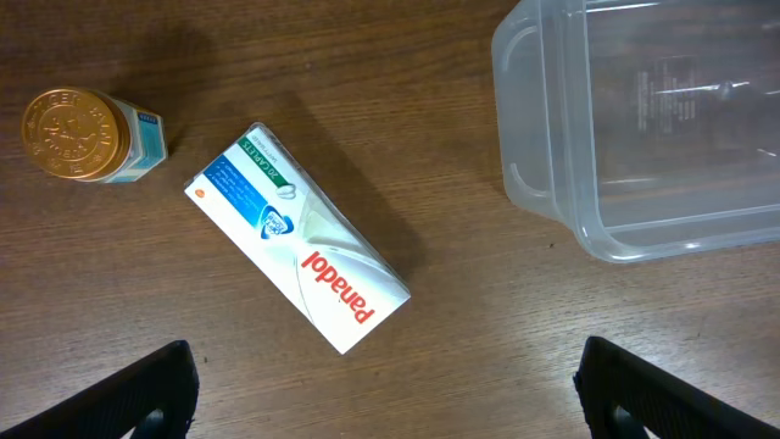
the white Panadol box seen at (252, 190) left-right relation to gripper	left
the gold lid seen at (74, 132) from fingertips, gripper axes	13 cm to the left, 3 cm up, 9 cm forward
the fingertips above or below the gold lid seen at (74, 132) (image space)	below
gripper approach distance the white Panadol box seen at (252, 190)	11 cm
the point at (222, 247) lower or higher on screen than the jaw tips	higher
